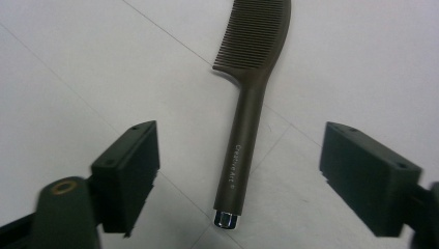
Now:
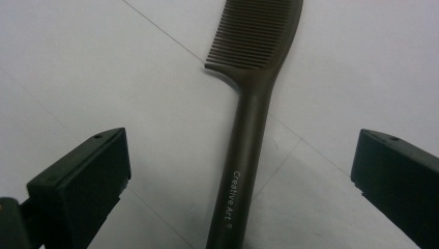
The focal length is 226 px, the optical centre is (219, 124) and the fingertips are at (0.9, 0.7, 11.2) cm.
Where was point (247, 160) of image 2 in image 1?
[246, 137]
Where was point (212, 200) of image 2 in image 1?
[218, 172]
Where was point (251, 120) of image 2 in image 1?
[249, 107]
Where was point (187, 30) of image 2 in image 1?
[198, 40]
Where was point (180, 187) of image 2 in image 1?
[193, 163]
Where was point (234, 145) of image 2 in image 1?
[236, 126]
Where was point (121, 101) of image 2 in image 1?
[147, 96]
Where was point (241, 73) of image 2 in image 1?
[242, 72]
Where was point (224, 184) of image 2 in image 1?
[228, 155]
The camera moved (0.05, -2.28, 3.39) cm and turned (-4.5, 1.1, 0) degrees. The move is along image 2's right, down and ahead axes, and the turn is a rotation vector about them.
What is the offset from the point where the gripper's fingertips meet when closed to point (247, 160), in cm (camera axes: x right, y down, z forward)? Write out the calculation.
Match in image 1: (246, 137)
Lens distortion: small
With the camera's turn undone = (246, 137) rotated by (4.5, -1.1, 0) degrees = (242, 119)
Shift in y = 119 − 160 = -41 px
Pixels from centre = 119 − 124 = -5 px
Depth = (focal length × move down − pixels from centre × move ahead) ÷ shift = (226 × (-2.28) − (-5) × 3.39) ÷ (-41) = (-515.28 − (-16.95)) ÷ (-41) = -498.33 ÷ (-41) = 12.2 cm
Right of the camera = (x − centre x) × depth ÷ focal length = (247 − 219) × 12.2 ÷ 226 = 1.5 cm
Down from the camera = (y − centre y) × depth ÷ focal length = (160 − 124) × 12.2 ÷ 226 = 1.9 cm
Offset = (right, down, depth) − fingertips = (1.5, 1.9, 12.2) − (0.9, 0.7, 11.2) = (0.6, 1.2, 1.0) cm
If I closed now, would that point be between the fingertips? maybe
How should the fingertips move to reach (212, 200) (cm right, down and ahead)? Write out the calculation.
Match in image 1: (218, 172)
Lens distortion: small
With the camera's turn undone = (218, 172) rotated by (4.5, -1.1, 0) degrees = (214, 154)
Shift in y = 154 − 200 = -46 px
Pixels from centre = 154 − 124 = 30 px
Depth = (focal length × move down − pixels from centre × move ahead) ÷ shift = (226 × (-2.28) − 30 × 3.39) ÷ (-46) = (-515.28 − 101.7) ÷ (-46) = -616.98 ÷ (-46) = 13.4 cm
Right of the camera = (x − centre x) × depth ÷ focal length = (212 − 219) × 13.4 ÷ 226 = -0.4 cm
Down from the camera = (y − centre y) × depth ÷ focal length = (200 − 124) × 13.4 ÷ 226 = 4.5 cm
Offset = (right, down, depth) − fingertips = (-0.4, 4.5, 13.4) − (0.9, 0.7, 11.2) = (-1.3, 3.8, 2.2) cm
If I closed now, would that point be between the fingertips? no
